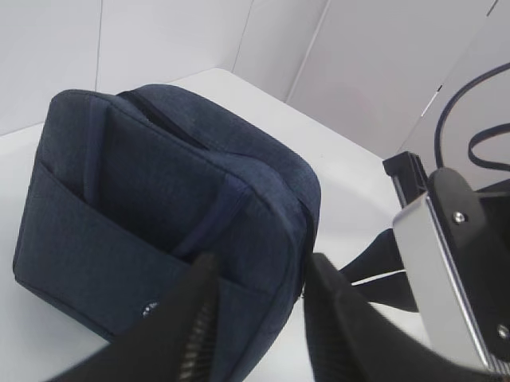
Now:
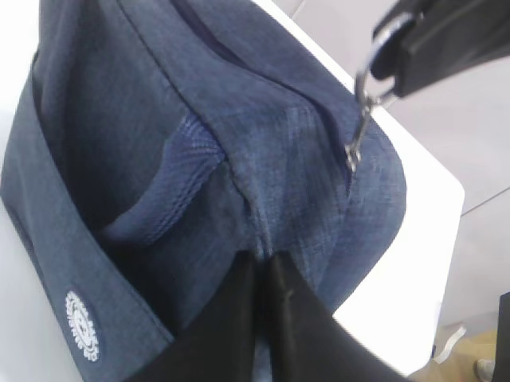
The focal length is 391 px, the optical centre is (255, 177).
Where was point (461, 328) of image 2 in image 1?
out of view
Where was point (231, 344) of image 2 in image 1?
on the gripper
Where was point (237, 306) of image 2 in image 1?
on the gripper
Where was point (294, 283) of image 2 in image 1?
on the gripper
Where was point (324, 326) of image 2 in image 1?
on the gripper
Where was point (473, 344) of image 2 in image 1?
out of view
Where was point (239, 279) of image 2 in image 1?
on the gripper
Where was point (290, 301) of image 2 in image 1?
on the gripper
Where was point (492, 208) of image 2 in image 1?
out of view
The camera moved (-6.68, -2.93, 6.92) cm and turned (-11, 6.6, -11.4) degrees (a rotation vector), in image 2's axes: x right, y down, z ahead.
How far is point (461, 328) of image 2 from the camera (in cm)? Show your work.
Match in image 1: out of view, so can't triangulate
Estimated depth ≈ 146.4 cm
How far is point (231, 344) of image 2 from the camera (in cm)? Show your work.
Match in image 1: it moves with the camera, so can't triangulate
Estimated depth ≈ 7.2 cm
